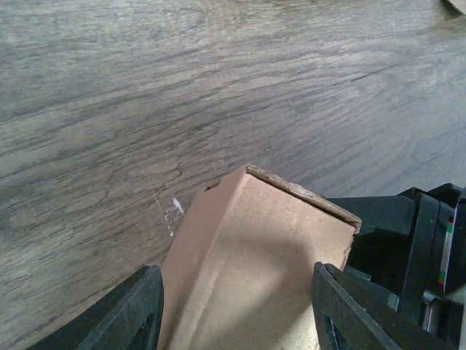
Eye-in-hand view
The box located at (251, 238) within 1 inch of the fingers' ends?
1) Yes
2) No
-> 1
